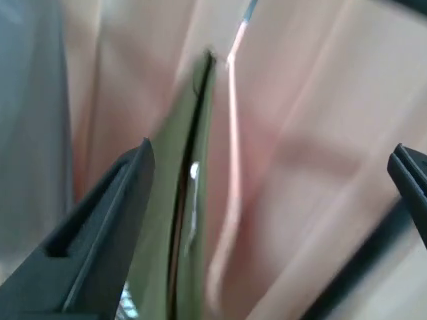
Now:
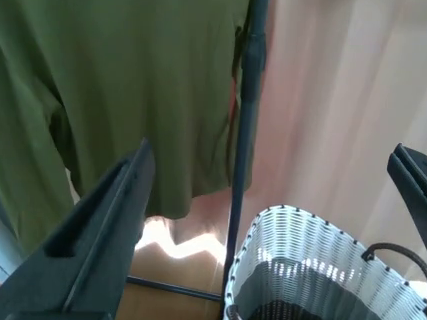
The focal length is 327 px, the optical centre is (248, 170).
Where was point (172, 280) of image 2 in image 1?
out of view
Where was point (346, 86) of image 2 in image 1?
[374, 305]
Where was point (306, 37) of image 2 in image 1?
[347, 250]
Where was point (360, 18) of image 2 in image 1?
[414, 255]
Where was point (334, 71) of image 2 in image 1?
[366, 288]
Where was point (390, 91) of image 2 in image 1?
out of view
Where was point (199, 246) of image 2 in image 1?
out of view
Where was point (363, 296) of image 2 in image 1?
out of view
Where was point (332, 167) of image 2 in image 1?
out of view
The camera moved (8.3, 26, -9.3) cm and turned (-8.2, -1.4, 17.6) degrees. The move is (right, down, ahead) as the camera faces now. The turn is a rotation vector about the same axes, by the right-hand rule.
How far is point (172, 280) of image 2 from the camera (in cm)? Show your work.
In image 1: out of view, so can't triangulate
Estimated depth ≈ 98.8 cm
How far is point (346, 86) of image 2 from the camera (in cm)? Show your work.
In image 1: (374, 305)
Lens distortion: small
Without the rotation = (374, 305) rotated by (8.2, 1.4, -17.6) degrees = (405, 211)
Disparity in y = 211 - 86 = 125 px
Pixels from centre = 211 - 170 = 41 px
Depth = (focal length · move down - pixels from centre · move ahead) / disparity = (327 · 26 - 41 · (-9.3)) / 125 = (8502 - (-381.3)) / 125 = 8883.3 / 125 = 71.1 cm
